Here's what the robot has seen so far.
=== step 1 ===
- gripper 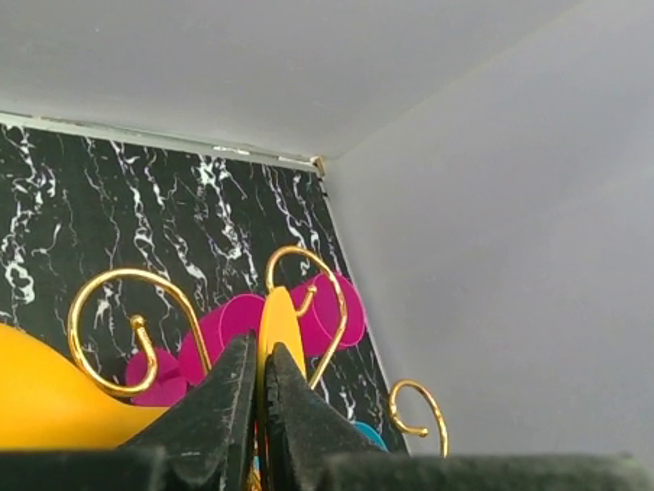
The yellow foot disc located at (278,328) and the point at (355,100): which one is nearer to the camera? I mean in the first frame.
the yellow foot disc located at (278,328)

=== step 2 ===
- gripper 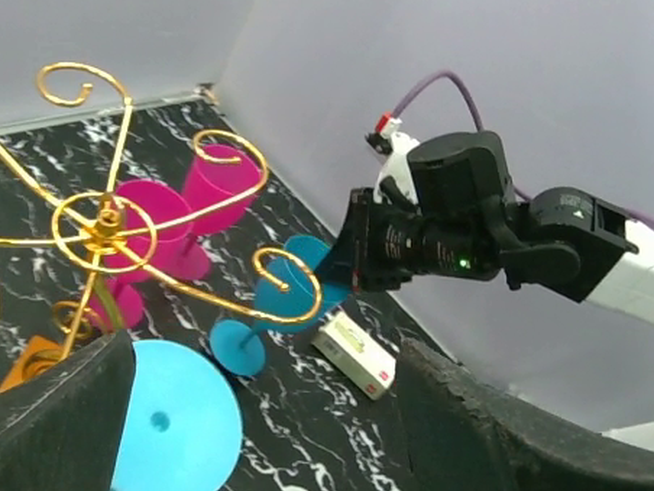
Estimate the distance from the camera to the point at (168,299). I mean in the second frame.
0.691 m

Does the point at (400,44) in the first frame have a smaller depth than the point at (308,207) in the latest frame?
yes

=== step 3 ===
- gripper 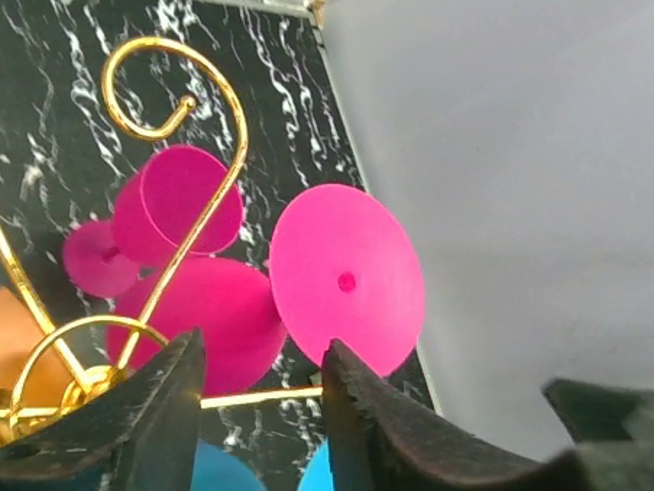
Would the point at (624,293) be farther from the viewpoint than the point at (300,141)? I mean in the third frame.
no

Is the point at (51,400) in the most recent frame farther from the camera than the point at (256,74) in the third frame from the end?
no

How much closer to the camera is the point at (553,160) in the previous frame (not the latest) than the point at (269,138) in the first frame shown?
0.124 m

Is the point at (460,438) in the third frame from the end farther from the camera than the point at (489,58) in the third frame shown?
yes

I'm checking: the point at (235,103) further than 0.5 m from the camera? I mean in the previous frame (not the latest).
yes

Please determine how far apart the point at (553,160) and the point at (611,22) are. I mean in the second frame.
0.166 m

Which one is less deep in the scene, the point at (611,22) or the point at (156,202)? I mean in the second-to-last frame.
the point at (156,202)

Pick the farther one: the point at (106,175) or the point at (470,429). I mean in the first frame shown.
the point at (470,429)

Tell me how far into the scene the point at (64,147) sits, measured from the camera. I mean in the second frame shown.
0.770 m

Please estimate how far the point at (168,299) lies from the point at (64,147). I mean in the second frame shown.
0.280 m

